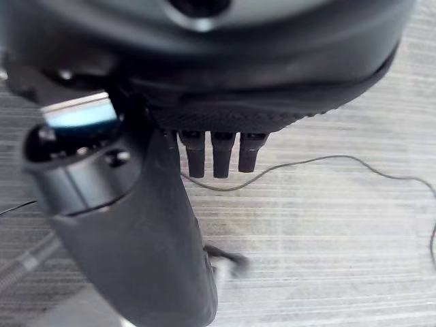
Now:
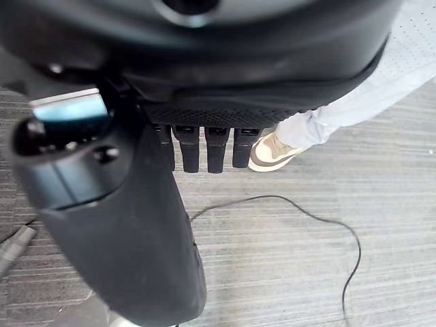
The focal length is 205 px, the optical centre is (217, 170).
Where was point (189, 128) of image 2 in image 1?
on the gripper
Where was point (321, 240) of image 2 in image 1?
[392, 200]
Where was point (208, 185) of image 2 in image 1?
[275, 141]
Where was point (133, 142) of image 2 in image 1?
on the gripper
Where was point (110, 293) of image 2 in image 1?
on the gripper
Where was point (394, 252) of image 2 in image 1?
out of view
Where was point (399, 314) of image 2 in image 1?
out of view
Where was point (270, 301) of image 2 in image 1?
[336, 253]
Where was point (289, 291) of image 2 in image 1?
[356, 247]
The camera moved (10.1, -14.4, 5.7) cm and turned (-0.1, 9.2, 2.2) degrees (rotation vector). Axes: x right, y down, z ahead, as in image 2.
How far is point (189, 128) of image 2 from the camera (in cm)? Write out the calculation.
Same point in image 1: it moves with the camera, so can't triangulate
Depth ≈ 10.5 cm
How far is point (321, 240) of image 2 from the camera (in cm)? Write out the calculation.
Same point in image 1: (392, 200)
Lens distortion: small
Without the rotation = (392, 200) rotated by (0.1, -9.2, -2.2) degrees = (342, 191)
Shift in y = 191 − 240 = -49 px
Pixels from centre = 191 − 170 = 21 px
Depth = (focal length × move down − pixels from centre × move ahead) ÷ shift = (205 × (-14.4) − 21 × 5.7) ÷ (-49) = (-2952 − 119.7) ÷ (-49) = -3071.7 ÷ (-49) = 62.7 cm
